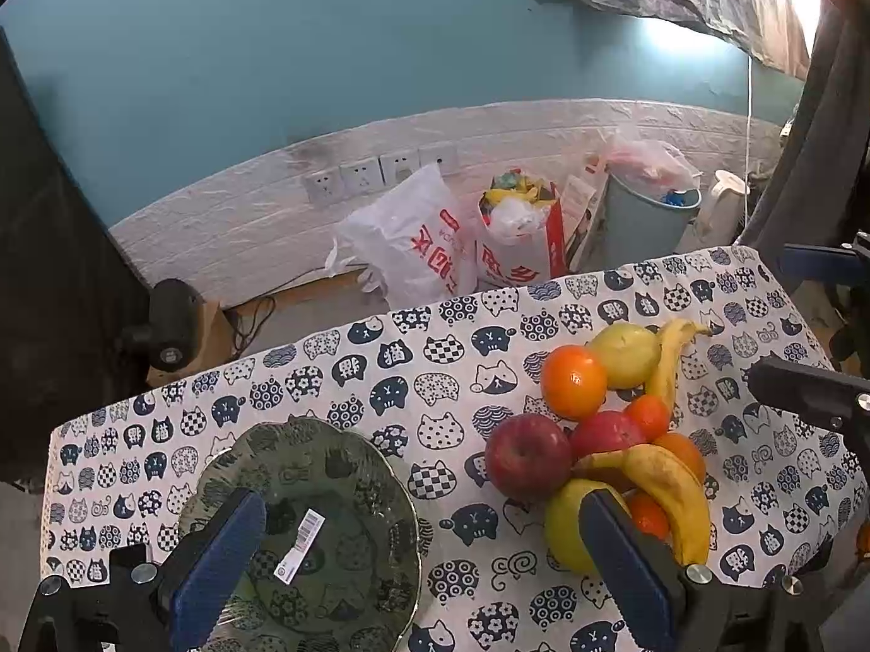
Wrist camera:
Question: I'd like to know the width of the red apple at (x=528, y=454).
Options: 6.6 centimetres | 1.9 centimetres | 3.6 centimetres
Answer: 6.6 centimetres

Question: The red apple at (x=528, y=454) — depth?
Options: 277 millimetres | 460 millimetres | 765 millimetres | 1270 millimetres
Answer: 277 millimetres

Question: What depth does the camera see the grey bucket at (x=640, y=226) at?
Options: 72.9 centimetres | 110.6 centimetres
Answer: 72.9 centimetres

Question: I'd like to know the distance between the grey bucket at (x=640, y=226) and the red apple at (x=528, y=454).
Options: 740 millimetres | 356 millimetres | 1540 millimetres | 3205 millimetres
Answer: 740 millimetres

